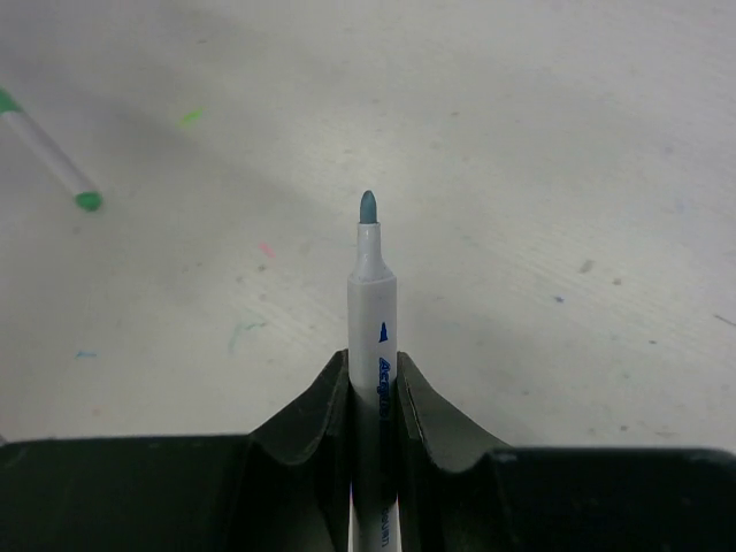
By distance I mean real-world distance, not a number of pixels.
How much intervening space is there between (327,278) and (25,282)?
0.699 ft

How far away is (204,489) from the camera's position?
3.6 centimetres

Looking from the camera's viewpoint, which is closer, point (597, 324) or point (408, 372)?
point (408, 372)

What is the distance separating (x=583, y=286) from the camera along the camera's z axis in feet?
0.708

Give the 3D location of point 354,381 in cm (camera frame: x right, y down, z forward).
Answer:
(-0.6, 2.6, 12.0)

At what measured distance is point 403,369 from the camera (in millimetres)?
122

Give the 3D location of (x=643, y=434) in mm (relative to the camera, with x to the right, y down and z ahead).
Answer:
(123, 70, 206)

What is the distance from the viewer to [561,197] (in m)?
0.221

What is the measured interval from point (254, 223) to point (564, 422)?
0.636ft

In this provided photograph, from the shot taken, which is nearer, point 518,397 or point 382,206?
point 518,397

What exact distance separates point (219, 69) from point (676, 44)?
24.5 cm

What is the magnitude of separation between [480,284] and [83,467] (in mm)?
206

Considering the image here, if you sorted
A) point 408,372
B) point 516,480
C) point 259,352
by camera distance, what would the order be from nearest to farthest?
point 516,480, point 408,372, point 259,352

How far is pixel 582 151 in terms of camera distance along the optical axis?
21.9cm

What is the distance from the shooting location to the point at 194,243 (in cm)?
26.8

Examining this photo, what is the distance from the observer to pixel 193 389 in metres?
0.263

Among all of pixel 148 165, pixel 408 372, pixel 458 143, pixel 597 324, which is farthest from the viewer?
pixel 148 165

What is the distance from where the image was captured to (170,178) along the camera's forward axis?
10.82 inches

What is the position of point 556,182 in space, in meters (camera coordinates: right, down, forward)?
(0.088, -0.050, 0.221)

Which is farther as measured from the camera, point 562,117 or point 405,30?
point 405,30

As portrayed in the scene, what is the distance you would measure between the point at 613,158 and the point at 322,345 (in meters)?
0.174

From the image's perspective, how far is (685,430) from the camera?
202 mm

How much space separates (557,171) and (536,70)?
5.3cm
